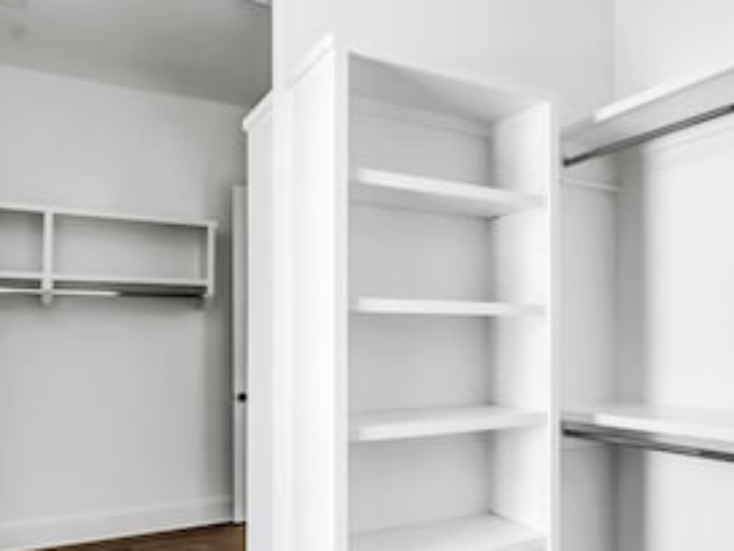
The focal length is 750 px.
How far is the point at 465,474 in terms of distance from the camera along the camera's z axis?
2.34 m

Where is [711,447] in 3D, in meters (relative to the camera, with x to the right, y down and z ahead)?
(1.10, 0.55, 2.17)

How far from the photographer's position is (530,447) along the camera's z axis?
2155 mm

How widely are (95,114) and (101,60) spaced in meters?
0.46

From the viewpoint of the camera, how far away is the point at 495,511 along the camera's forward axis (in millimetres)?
2338

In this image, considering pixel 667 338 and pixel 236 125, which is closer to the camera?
pixel 667 338

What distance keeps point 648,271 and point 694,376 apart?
42 cm

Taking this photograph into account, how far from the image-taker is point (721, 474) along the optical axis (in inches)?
85.4

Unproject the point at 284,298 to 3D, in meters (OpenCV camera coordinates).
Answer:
(-0.20, 0.07, 2.19)

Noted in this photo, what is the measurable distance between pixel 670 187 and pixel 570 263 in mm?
432

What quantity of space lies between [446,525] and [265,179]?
1.21 meters

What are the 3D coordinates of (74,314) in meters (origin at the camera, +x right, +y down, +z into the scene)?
(-1.62, 0.26, 4.83)

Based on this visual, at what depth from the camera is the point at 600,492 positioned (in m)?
2.61

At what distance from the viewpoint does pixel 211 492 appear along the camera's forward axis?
16.4 ft

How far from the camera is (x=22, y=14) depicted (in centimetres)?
406

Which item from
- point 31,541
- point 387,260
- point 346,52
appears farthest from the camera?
point 31,541

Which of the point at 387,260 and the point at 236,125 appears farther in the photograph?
the point at 236,125

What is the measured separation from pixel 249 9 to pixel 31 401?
2.56 m

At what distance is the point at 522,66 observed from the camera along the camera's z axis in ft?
8.50

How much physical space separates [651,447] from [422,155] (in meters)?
1.15

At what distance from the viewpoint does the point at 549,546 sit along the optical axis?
204 centimetres

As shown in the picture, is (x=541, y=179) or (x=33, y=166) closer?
(x=541, y=179)

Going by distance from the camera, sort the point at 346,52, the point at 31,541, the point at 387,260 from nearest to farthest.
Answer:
the point at 346,52 → the point at 387,260 → the point at 31,541
